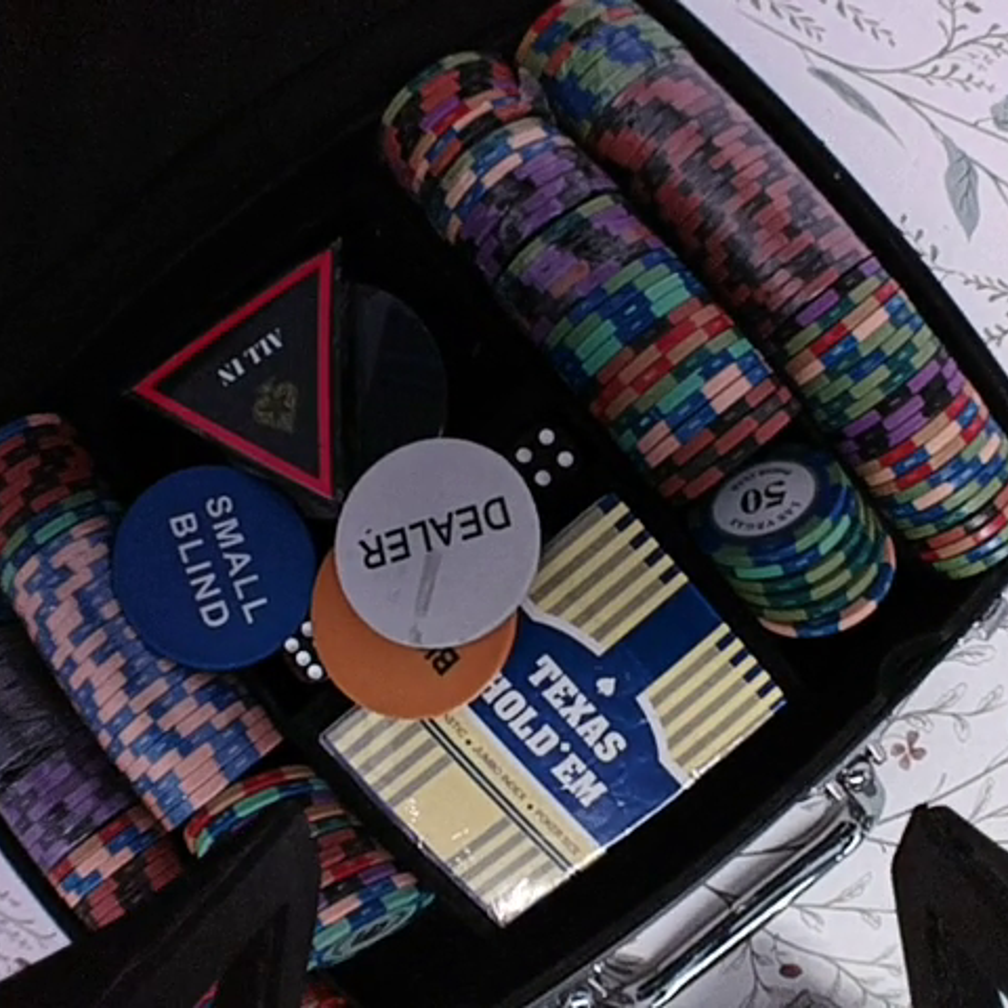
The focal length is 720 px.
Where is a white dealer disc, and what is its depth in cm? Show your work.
Position in the image: (439, 526)
Edges: (436, 439), (436, 647)
Apparent span = 647 - 439 = 208 px
True span ~ 4.6 cm
Depth = focal length * true span / apparent span = 720 * 4.6 / 208 = 15.9 cm
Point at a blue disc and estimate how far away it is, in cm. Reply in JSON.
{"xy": [213, 555], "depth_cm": 14.5}
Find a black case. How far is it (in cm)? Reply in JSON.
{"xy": [156, 156], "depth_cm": 13.8}
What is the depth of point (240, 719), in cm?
14.0
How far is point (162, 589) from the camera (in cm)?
13.6
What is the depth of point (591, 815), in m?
0.155
